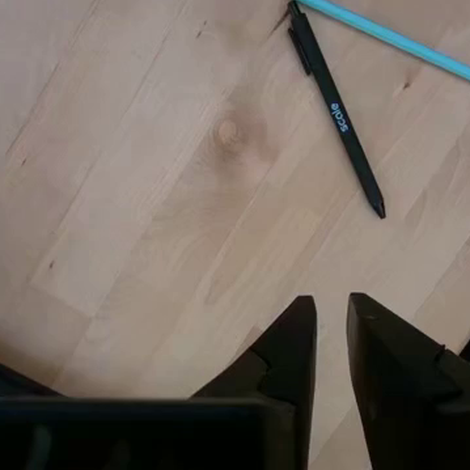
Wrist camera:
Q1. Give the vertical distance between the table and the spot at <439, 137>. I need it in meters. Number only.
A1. 0.000

